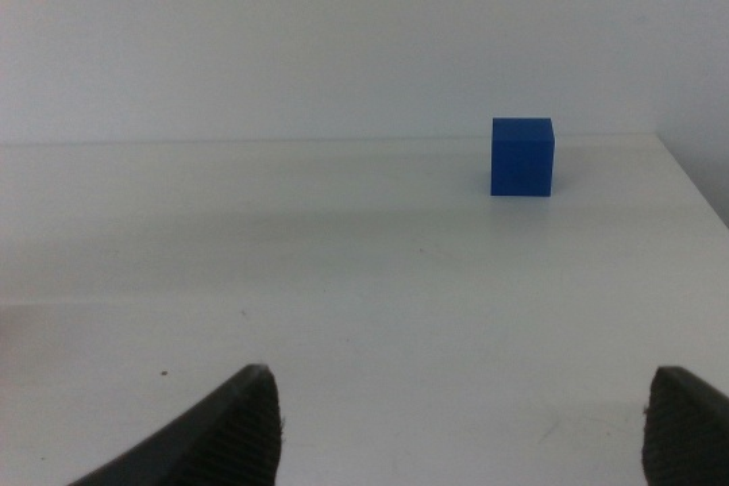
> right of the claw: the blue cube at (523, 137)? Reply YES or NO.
YES
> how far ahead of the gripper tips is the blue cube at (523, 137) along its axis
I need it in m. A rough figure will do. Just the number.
0.40
